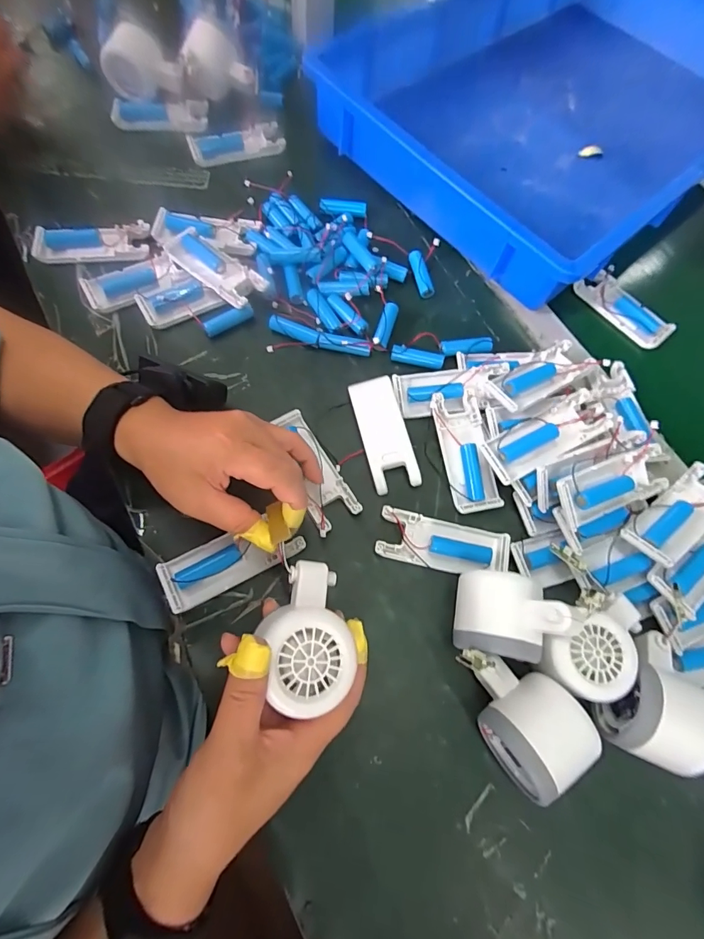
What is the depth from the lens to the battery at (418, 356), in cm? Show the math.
Opposite edges: (390, 352), (444, 363)
Actual size parallel to the image plane ≈ 5.3 cm
Apparent size = sqrt((444 - 390)^2 + (363 - 352)^2) = 55 px
Focal length ≈ 430 px
Distance = focal length * actual size / apparent size = 430 * 5.3 / 55 = 41.4 cm
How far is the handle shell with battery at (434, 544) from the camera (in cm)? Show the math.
Opposite edges: (377, 540), (506, 570)
Actual size parallel to the image plane ≈ 10.8 cm
Apparent size = sqrt((506 - 377)^2 + (570 - 540)^2) = 132 px
Distance = focal length * actual size / apparent size = 430 * 10.8 / 132 = 35.2 cm
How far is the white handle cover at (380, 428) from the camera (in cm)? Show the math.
Opposite edges: (381, 376), (412, 486)
Actual size parallel to the image plane ≈ 10.1 cm
Apparent size = sqrt((412 - 381)^2 + (486 - 376)^2) = 114 px
Distance = focal length * actual size / apparent size = 430 * 10.1 / 114 = 38.1 cm
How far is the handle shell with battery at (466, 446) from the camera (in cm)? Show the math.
Opposite edges: (438, 393), (469, 513)
Actual size parallel to the image plane ≈ 10.9 cm
Apparent size = sqrt((469 - 438)^2 + (513 - 393)^2) = 124 px
Distance = focal length * actual size / apparent size = 430 * 10.9 / 124 = 37.8 cm
